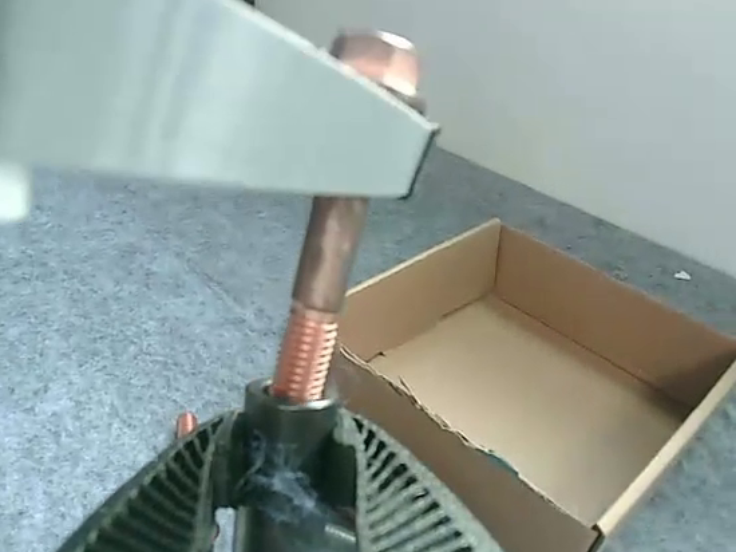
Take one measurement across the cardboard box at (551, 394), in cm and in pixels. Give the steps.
Actual size: about 15.4 cm
Edge pixels: (397, 267), (656, 481)
Size in the image = sqrt((656 - 397)^2 + (481 - 267)^2) = 336 px
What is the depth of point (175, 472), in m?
0.102
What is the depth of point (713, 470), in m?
0.290
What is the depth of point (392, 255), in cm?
42.6
